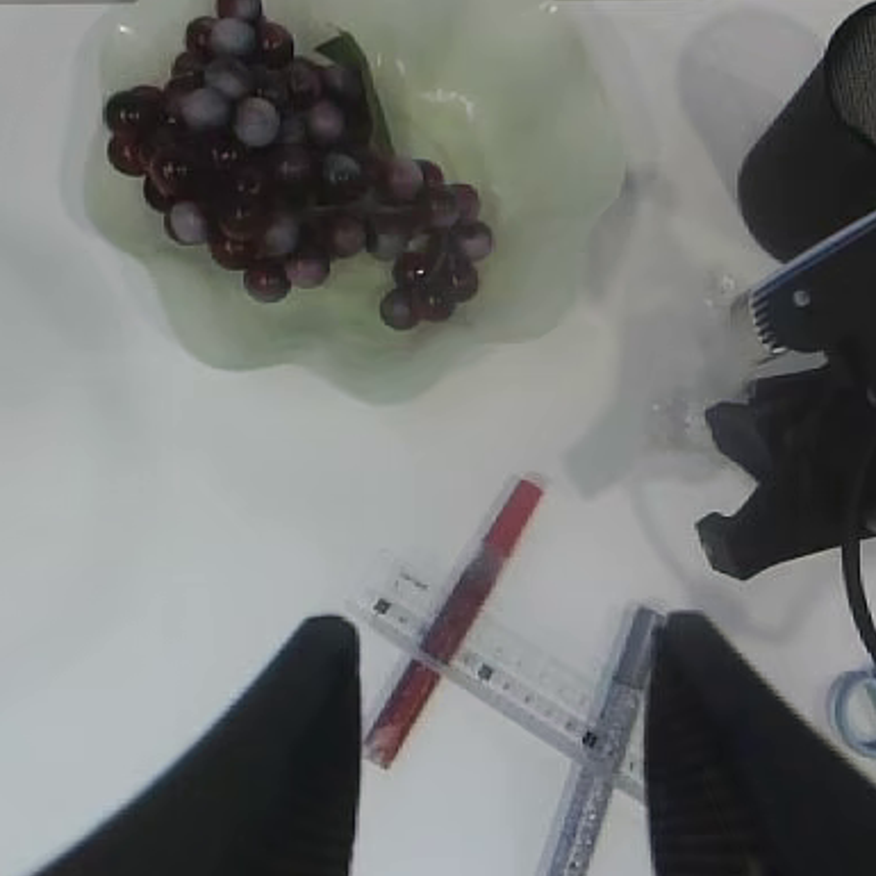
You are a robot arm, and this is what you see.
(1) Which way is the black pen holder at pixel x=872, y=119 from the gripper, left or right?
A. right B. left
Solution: A
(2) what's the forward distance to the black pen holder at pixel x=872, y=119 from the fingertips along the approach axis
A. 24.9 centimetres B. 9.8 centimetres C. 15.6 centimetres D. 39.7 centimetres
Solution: D
